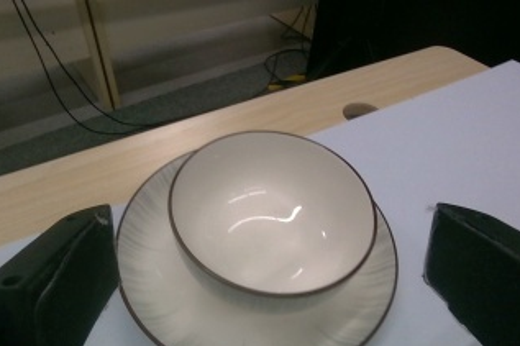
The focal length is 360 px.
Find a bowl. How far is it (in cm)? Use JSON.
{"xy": [279, 238], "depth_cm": 25.0}
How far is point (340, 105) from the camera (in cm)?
42.4
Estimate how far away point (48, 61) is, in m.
1.188
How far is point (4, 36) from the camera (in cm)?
106.8
